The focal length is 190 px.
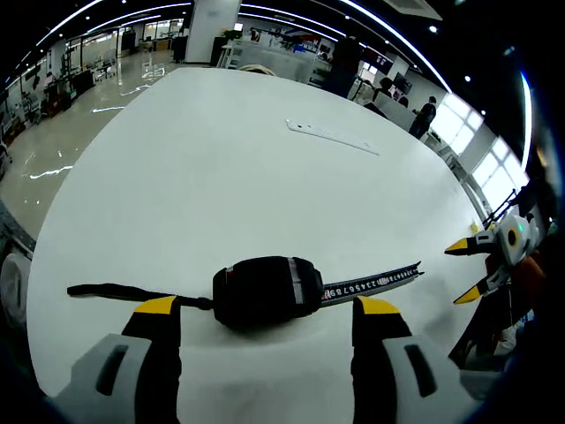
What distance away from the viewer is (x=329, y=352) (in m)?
0.157

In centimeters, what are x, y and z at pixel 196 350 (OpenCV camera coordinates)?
(-7.2, 12.6, 13.0)

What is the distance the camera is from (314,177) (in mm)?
315

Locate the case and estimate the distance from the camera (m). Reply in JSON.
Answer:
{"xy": [266, 291], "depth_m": 0.107}

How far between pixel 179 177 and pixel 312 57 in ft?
3.769

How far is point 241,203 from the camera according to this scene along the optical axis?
239 millimetres

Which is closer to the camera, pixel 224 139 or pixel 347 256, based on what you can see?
pixel 347 256

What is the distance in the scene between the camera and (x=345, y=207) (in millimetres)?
292

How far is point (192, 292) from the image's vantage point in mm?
161

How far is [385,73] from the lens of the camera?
2.420 meters

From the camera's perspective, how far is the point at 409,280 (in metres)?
0.239

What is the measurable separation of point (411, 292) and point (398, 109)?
2011 mm

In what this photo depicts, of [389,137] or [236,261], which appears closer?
[236,261]

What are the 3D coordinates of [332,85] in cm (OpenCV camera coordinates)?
(93.5, -207.7, 232.5)

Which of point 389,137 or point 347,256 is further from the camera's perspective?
point 389,137

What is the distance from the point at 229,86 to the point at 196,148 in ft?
1.310

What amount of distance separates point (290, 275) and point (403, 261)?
0.262 m

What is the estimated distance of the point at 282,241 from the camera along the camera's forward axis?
224 mm
